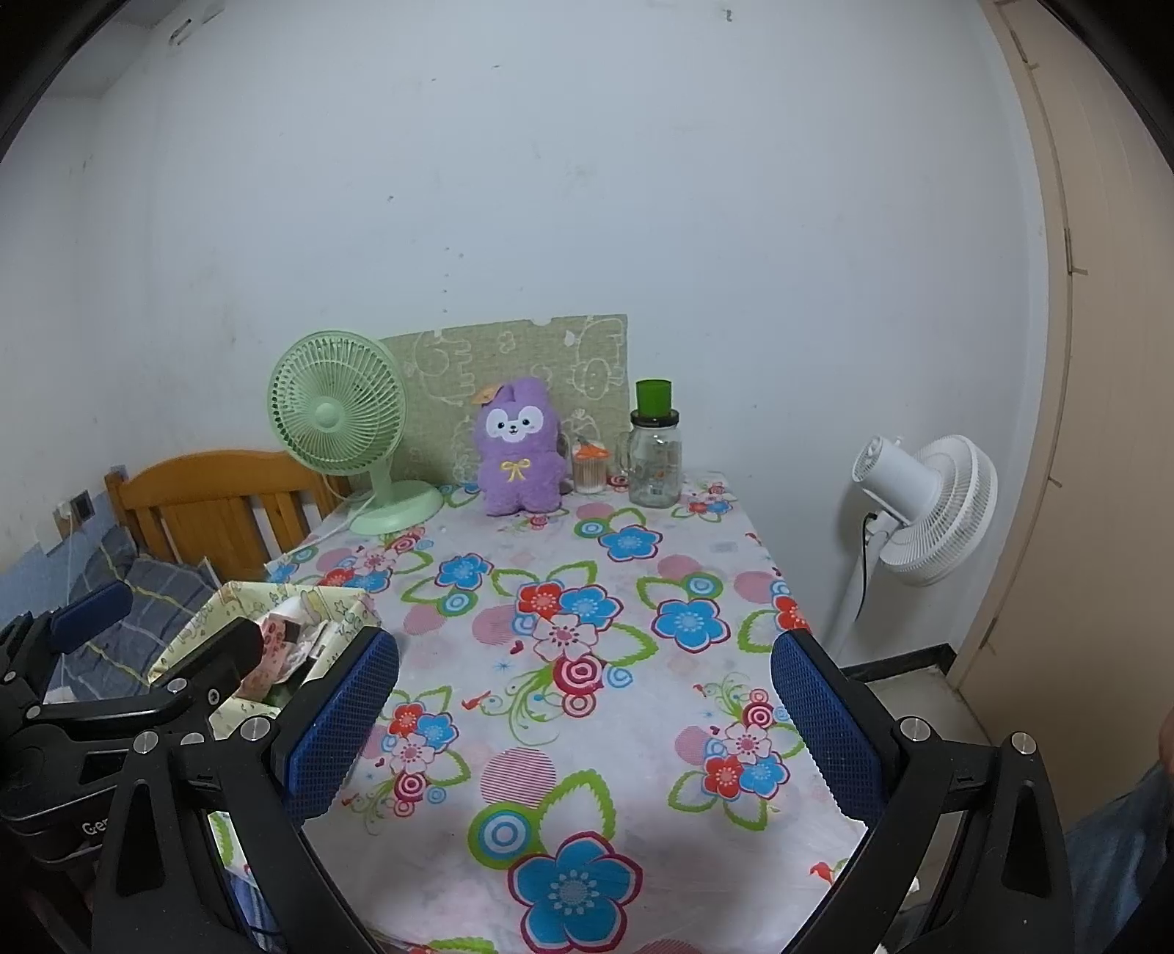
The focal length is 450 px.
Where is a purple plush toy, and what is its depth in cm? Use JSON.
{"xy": [515, 435], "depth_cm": 67.5}
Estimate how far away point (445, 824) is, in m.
0.254
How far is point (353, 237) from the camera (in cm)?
61.6
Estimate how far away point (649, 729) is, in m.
0.330
